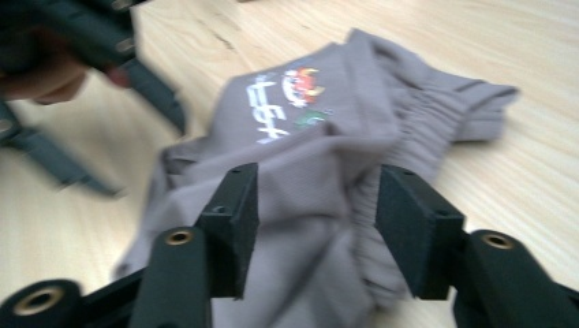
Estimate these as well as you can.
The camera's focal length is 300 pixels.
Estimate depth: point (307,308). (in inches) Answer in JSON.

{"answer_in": 4.7}

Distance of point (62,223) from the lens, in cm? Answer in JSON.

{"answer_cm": 21.3}

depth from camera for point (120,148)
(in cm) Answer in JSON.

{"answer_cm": 25.1}

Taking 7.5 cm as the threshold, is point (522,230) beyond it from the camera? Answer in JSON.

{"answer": true}

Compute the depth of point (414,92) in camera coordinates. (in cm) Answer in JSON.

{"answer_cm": 18.3}

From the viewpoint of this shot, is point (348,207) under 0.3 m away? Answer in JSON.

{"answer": true}

